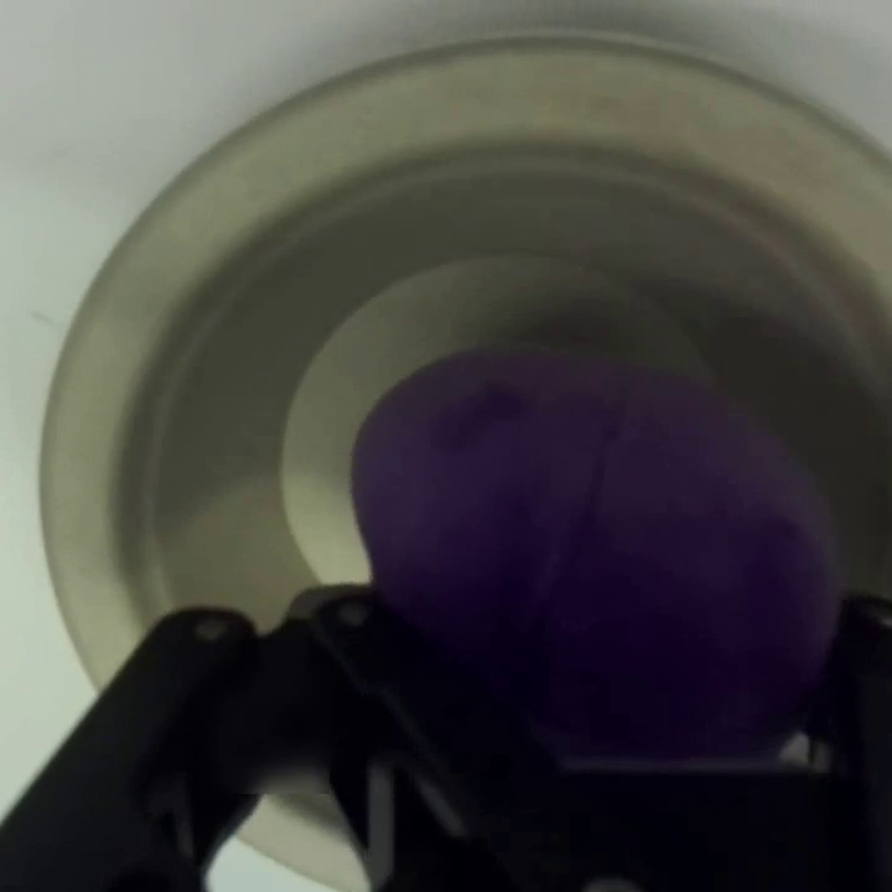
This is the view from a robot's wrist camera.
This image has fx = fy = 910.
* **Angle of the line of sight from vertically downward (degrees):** 22
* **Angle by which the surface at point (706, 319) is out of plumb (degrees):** 41
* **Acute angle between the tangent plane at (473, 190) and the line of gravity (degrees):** 30
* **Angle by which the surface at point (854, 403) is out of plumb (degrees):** 29
